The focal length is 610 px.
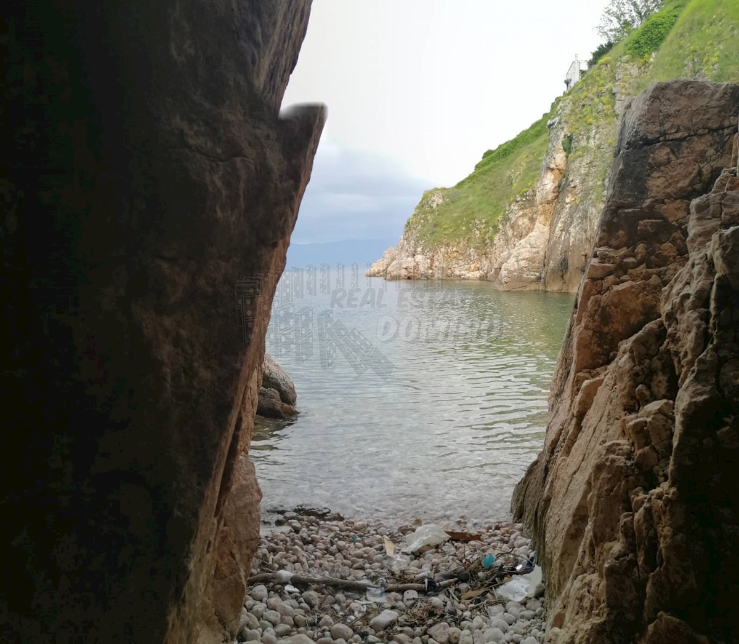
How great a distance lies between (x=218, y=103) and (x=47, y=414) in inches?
57.2

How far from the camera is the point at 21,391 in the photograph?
7.95 feet

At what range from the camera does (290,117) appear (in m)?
2.70

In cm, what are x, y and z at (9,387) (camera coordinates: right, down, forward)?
(-144, 26, 241)

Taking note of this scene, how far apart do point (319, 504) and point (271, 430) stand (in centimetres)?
379

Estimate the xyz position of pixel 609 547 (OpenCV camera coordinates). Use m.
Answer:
(1.23, 1.16, 3.09)

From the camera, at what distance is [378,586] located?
5.18 metres

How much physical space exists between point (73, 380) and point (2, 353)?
294 millimetres

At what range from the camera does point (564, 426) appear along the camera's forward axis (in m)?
5.13

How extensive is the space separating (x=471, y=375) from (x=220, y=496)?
13.6m

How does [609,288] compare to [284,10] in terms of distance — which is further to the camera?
[609,288]

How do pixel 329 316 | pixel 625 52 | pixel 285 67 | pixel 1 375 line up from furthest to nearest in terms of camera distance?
pixel 625 52, pixel 329 316, pixel 285 67, pixel 1 375

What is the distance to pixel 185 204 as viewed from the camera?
8.21 ft

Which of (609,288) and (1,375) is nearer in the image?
(1,375)

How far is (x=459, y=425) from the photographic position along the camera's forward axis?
1162 centimetres

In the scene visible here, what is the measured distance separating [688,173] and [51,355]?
4.54 metres

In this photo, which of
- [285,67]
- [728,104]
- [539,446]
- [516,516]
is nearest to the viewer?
[285,67]

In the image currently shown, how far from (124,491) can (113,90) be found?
5.32ft

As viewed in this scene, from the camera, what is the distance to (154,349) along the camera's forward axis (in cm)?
247

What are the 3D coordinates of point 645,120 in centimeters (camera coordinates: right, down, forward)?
(220, -161, 482)

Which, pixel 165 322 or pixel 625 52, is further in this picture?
pixel 625 52

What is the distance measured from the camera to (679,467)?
2627 millimetres

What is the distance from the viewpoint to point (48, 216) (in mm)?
2434
